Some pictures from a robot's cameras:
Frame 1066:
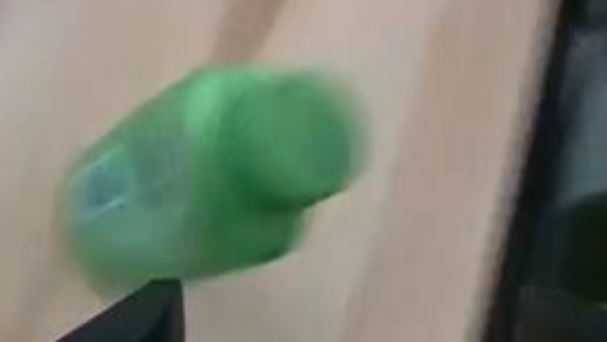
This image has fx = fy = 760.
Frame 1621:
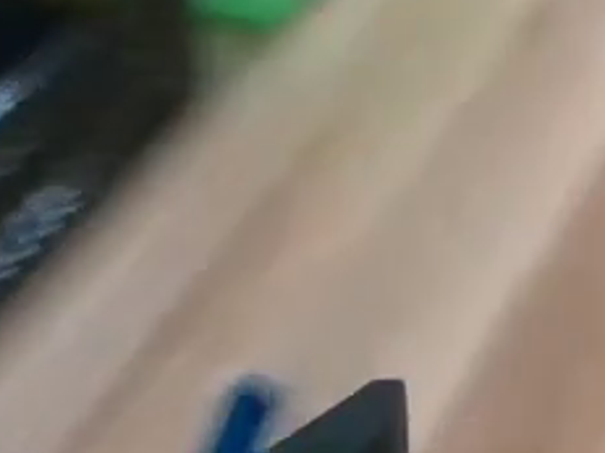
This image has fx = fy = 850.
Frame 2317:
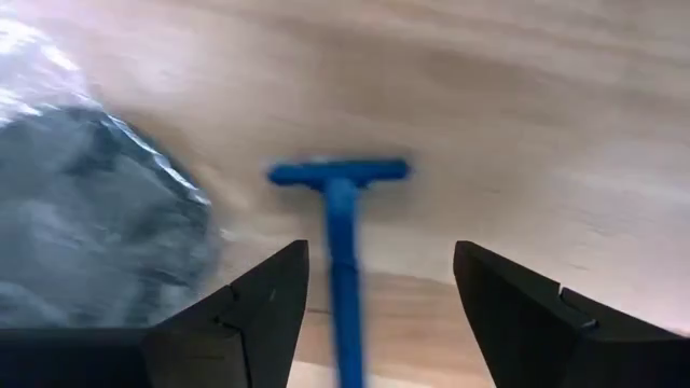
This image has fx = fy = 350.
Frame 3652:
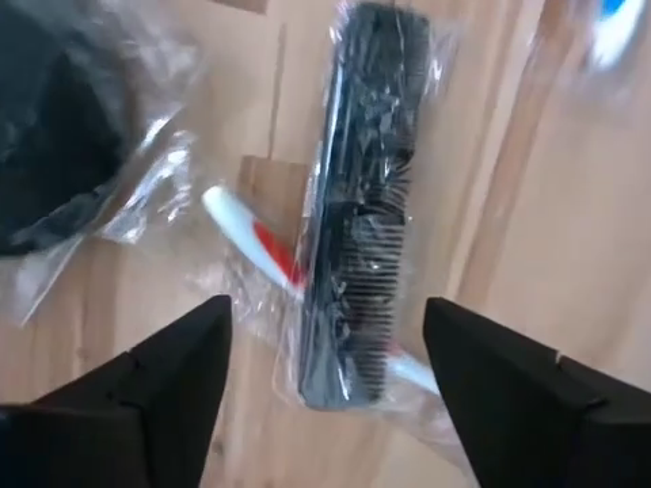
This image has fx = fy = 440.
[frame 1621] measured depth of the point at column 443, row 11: 26.3cm
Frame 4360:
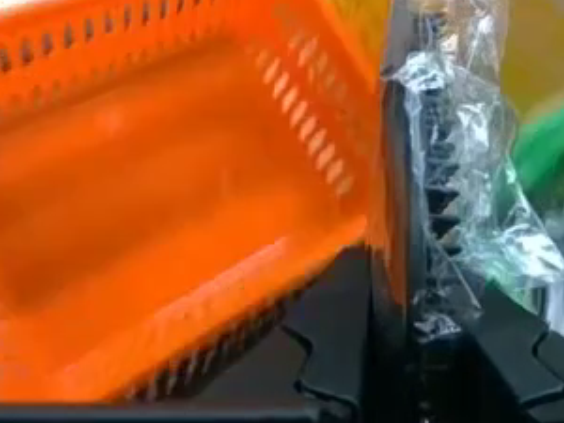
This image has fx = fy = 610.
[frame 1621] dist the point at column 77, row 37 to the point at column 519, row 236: 11.1cm
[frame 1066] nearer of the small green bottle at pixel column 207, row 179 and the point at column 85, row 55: the small green bottle at pixel column 207, row 179
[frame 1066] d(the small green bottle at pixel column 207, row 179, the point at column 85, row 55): 9.3cm
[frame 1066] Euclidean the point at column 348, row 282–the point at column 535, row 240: 8.8cm
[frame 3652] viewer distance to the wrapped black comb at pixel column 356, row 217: 13.6cm
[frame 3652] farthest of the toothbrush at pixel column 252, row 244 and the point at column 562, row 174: the point at column 562, row 174
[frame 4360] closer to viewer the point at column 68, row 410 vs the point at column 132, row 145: the point at column 68, row 410
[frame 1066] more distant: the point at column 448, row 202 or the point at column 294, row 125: the point at column 448, row 202
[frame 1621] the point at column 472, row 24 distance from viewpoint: 25.8cm
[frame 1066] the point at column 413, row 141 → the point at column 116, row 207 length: 12.8cm
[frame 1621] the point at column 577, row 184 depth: 21.7cm
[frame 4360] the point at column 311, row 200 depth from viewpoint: 25.2cm
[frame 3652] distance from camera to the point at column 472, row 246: 16.6cm
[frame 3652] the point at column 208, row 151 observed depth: 12.8cm
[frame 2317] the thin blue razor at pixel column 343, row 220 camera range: 10.6cm
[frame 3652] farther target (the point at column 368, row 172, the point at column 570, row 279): the point at column 570, row 279
